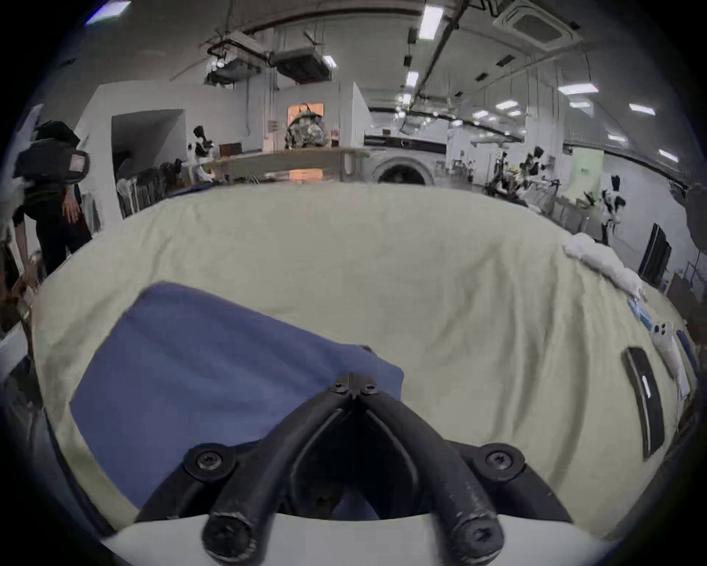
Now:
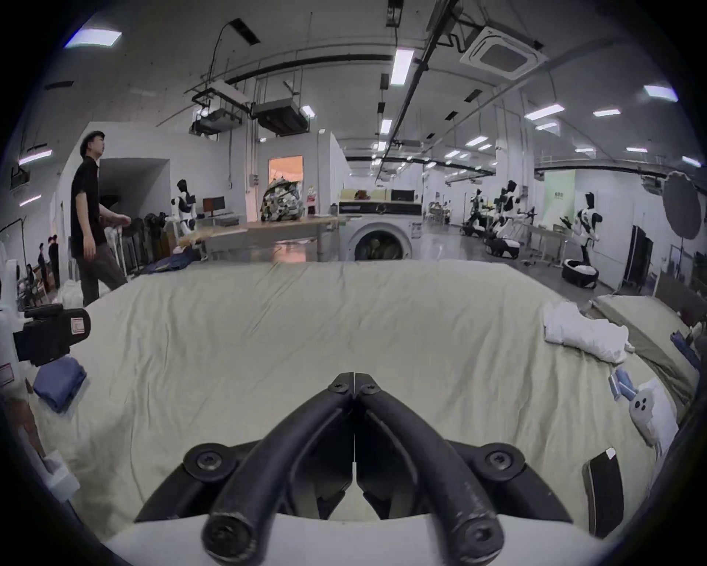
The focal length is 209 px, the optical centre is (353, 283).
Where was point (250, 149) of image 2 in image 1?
[268, 97]
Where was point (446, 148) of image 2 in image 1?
[474, 108]
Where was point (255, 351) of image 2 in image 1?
[283, 220]
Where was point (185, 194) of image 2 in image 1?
[201, 139]
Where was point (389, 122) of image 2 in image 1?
[415, 75]
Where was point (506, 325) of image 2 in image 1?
[527, 234]
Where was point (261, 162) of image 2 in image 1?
[280, 109]
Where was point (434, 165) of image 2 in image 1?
[461, 123]
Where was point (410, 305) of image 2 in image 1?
[435, 206]
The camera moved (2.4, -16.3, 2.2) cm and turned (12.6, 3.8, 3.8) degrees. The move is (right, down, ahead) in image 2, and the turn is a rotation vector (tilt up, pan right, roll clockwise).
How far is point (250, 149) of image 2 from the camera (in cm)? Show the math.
In image 1: (268, 97)
Lens distortion: too large to triangulate
Depth by eye: about 497.4 cm
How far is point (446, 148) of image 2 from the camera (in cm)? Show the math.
In image 1: (474, 108)
Lens distortion: too large to triangulate
Depth by eye: about 646.0 cm
